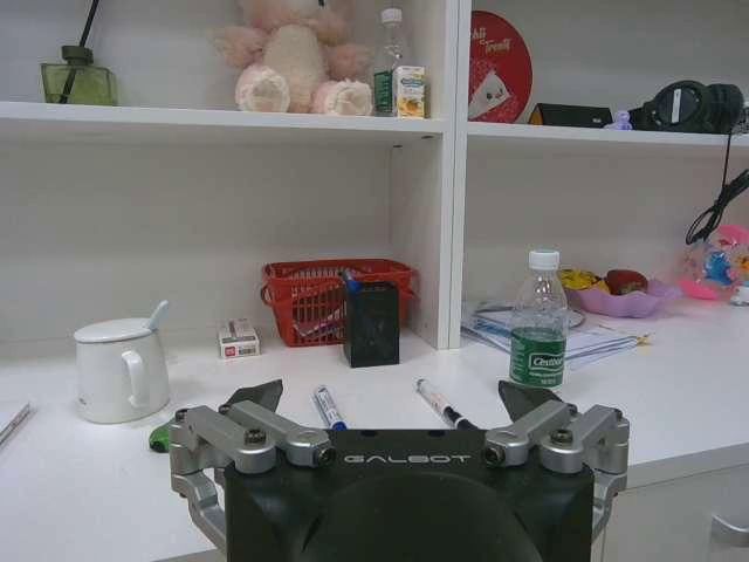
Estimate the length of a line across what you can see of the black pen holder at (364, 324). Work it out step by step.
Real span ~ 7.4 cm
Endpoints: (345, 324), (398, 324)
Apparent span = 398 - 345 = 53 px
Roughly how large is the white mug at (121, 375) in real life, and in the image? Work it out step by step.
Real span ~ 11.3 cm
Endpoints: (116, 319), (126, 421)
Apparent span = sqrt((126 - 116)**2 + (421 - 319)**2) = 102 px
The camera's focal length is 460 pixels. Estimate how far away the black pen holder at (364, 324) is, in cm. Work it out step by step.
Distance = focal length * real span / apparent span = 460 * 7.4 / 53 = 64.2 cm
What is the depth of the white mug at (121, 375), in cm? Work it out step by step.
Distance = focal length * real span / apparent span = 460 * 11.3 / 102 = 51.0 cm
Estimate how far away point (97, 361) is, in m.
0.468
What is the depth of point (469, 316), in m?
0.785
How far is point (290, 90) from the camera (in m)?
0.678
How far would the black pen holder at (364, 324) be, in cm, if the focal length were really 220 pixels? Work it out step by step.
Distance = focal length * real span / apparent span = 220 * 7.4 / 53 = 30.7 cm
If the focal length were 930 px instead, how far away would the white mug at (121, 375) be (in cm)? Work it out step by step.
Distance = focal length * real span / apparent span = 930 * 11.3 / 102 = 103.0 cm
